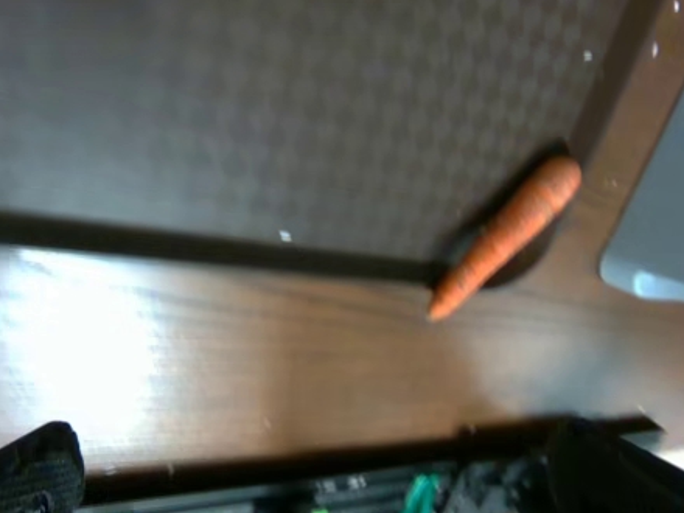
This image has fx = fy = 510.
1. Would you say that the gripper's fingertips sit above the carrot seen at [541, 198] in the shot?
No
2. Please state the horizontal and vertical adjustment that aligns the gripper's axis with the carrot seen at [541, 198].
Right 140 mm / down 25 mm
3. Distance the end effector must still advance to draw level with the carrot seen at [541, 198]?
225 mm
